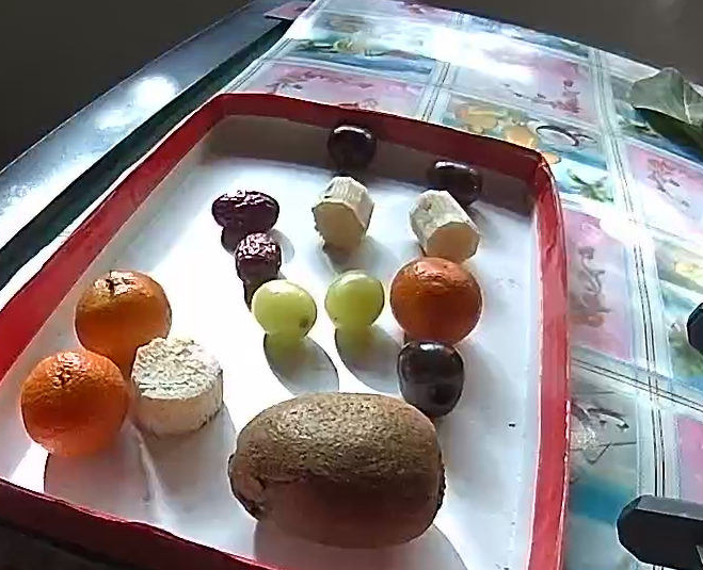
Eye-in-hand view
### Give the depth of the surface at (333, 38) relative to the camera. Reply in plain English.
The camera is 60.1 centimetres from the surface at (333, 38).

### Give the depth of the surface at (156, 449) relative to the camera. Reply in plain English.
The camera is 21.3 centimetres from the surface at (156, 449).

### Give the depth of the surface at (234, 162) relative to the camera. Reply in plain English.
The camera is 37.9 centimetres from the surface at (234, 162).

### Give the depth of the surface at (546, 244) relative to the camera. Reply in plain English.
The camera is 32.1 centimetres from the surface at (546, 244).

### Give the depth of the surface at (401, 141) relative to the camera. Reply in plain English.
The camera is 39.1 centimetres from the surface at (401, 141).

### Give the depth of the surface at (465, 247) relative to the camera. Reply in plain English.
The camera is 31.0 centimetres from the surface at (465, 247).

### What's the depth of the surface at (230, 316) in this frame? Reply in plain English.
I'd say 27.1 centimetres.

